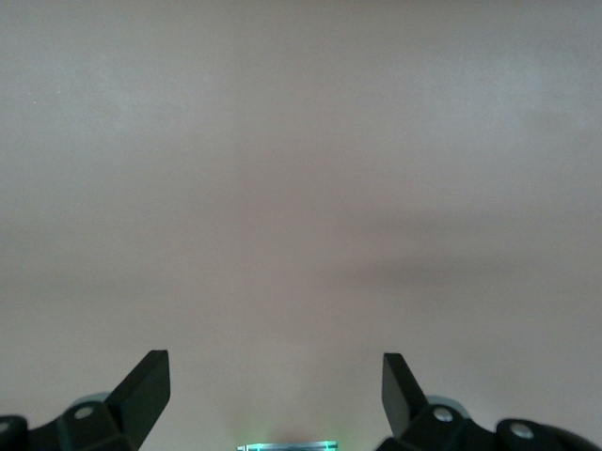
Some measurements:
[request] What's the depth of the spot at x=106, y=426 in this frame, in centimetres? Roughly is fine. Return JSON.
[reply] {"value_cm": 10}
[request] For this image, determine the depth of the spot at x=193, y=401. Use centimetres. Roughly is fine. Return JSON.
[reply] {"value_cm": 67}
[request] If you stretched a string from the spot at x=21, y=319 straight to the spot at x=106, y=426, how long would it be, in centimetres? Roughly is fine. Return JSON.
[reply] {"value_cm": 67}
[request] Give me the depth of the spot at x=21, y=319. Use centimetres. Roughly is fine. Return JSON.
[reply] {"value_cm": 61}
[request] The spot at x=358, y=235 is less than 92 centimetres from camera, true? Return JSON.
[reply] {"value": true}
